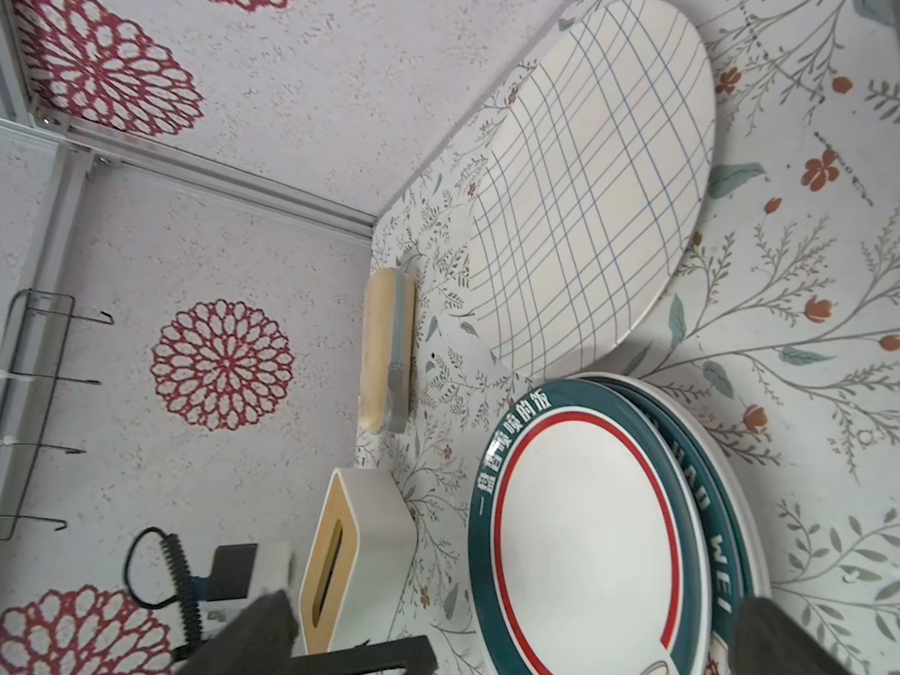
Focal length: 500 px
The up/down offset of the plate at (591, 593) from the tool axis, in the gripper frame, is 17 cm down.
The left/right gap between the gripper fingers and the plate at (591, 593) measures 4 cm right.
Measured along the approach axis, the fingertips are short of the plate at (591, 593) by 15 cm.
